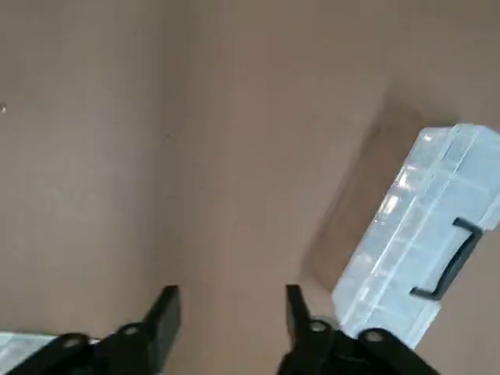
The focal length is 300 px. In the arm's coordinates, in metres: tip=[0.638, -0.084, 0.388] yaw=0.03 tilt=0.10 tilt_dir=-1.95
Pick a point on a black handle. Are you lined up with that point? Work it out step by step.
Black handle: at (464, 251)
Going straight down, the gripper lands at: (255, 174)
Offset right in the picture ≈ 0.303 m
Offset up in the picture ≈ -0.097 m
Picture right, in the arm's axes = (cos(yaw), sin(yaw)) = (cos(0.03), sin(0.03)) = (1.000, 0.030)
Picture up, in the arm's axes = (-sin(yaw), cos(yaw)) = (-0.030, 1.000)
Move = offset right × picture right + offset up × picture up = 0.303 × (1.000, 0.030) + (-0.097) × (-0.030, 1.000) = (0.306, -0.088) m
Goal = tip + move = (0.638, -0.084) + (0.306, -0.088) = (0.944, -0.172) m
Length of the move = √(0.306² + (-0.088)²) = 0.318 m
Lined up (within 0.02 m)? 0.318 ≥ 0.02, so no
